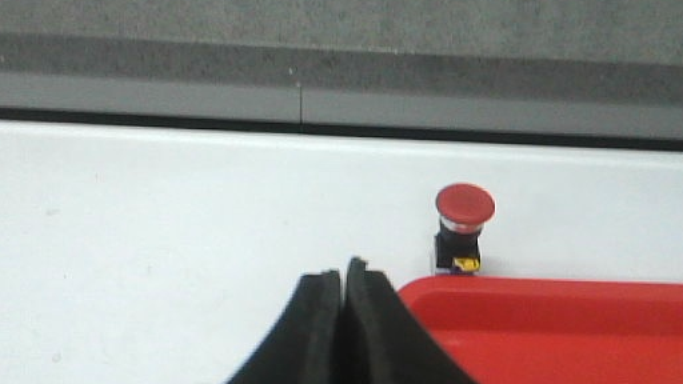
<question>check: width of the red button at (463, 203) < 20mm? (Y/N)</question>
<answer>N</answer>
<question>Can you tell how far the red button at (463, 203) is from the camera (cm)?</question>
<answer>The depth is 42.4cm.</answer>
